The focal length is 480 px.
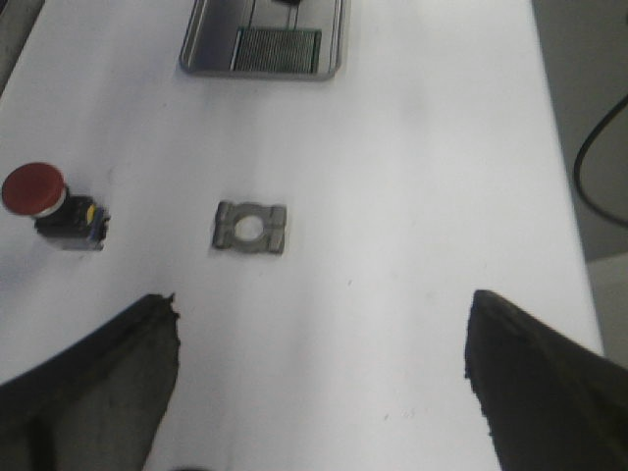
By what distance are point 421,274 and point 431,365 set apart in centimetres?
6.3

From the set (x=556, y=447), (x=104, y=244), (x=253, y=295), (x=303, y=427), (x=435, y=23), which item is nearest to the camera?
(x=556, y=447)

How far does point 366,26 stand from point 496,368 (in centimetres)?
41.8

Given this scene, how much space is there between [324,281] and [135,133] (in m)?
0.209

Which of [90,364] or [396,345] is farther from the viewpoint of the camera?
[396,345]

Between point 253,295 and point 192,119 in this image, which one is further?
point 192,119

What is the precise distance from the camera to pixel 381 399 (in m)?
0.312

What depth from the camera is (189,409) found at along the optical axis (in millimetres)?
316

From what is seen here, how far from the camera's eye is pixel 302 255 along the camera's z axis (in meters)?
0.358

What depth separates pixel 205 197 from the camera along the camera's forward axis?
38.4 cm

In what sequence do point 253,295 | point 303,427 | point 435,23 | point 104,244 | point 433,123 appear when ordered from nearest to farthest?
point 303,427 → point 253,295 → point 104,244 → point 433,123 → point 435,23

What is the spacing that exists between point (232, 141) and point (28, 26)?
0.249 meters

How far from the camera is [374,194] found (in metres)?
0.378

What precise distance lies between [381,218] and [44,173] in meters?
0.233

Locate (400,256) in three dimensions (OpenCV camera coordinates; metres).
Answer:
(0.063, 0.032, 0.354)

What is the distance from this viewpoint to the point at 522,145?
388 mm

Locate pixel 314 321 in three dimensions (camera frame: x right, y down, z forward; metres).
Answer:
(0.000, 0.075, 0.336)

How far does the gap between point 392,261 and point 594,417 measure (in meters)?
0.286

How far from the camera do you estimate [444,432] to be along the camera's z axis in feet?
0.990

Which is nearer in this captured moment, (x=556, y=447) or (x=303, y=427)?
(x=556, y=447)

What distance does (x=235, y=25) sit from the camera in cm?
46.4

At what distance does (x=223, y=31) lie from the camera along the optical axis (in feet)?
1.513

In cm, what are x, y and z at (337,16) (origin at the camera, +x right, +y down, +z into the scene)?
(2.1, -18.9, 46.3)
